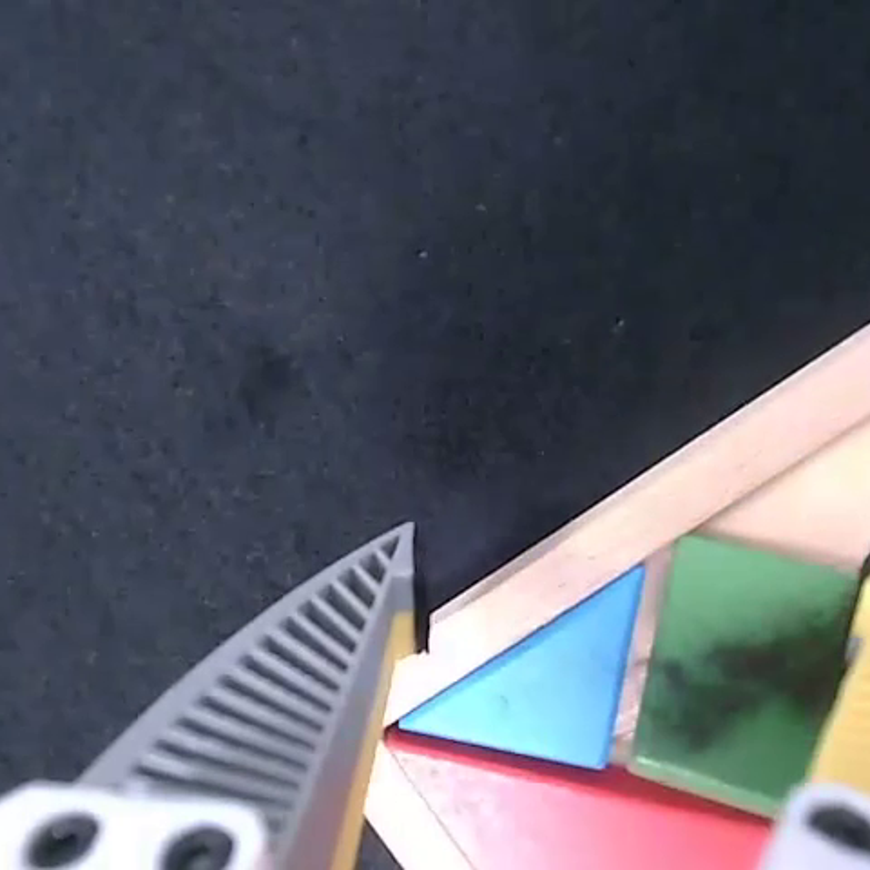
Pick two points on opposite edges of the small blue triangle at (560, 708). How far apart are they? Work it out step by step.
Real span ≈ 2.4 cm
Edge pixels: (519, 643), (598, 767)
Apparent span = √((598 − 519)² + (767 − 643)²) = 147 px
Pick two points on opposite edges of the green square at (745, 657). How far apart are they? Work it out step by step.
Real span ≈ 4.2 cm
Edge pixels: (711, 800), (771, 550)
Apparent span = √((771 − 711)² + (800 − 550)²) = 257 px
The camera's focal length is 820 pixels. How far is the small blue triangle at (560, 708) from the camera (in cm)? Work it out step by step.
Depth = focal length × real span ÷ apparent span = 820 × 2.4 ÷ 147 = 13.4 cm
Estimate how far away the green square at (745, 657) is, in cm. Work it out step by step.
Depth = focal length × real span ÷ apparent span = 820 × 4.2 ÷ 257 = 13.4 cm
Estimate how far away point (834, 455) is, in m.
0.123
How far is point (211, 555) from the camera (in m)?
0.137
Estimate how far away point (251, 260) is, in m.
0.128
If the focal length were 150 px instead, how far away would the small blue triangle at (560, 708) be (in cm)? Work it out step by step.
Depth = focal length × real span ÷ apparent span = 150 × 2.4 ÷ 147 = 2.4 cm
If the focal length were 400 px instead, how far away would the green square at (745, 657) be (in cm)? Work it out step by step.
Depth = focal length × real span ÷ apparent span = 400 × 4.2 ÷ 257 = 6.5 cm
